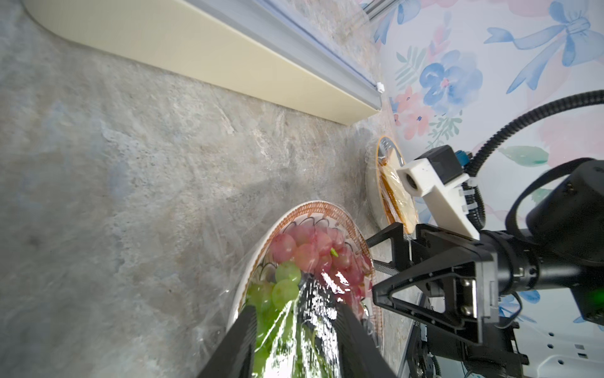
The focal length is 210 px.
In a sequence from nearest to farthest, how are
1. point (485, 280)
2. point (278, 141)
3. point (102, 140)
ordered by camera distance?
point (102, 140)
point (485, 280)
point (278, 141)

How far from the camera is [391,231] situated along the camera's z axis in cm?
27.3

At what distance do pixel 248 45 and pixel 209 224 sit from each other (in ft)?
0.387

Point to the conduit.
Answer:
[530,115]

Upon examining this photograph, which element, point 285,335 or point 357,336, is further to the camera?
point 285,335

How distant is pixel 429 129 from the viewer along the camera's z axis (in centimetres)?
63.0

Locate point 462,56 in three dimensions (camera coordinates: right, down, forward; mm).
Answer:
(435, -334, 556)

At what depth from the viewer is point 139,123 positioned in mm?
130

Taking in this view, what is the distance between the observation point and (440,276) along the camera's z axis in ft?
0.542

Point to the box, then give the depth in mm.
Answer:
[213, 55], 143 mm

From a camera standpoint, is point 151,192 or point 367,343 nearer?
point 367,343

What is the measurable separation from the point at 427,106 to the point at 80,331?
2.532 ft

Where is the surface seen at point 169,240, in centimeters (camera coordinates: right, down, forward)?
(-7.9, 2.8, 13.1)

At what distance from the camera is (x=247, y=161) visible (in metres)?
0.188

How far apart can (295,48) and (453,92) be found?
0.609 meters

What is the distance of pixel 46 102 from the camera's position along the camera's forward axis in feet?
0.337

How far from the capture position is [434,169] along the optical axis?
0.205 metres

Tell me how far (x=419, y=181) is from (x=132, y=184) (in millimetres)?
230

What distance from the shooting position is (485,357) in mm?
353
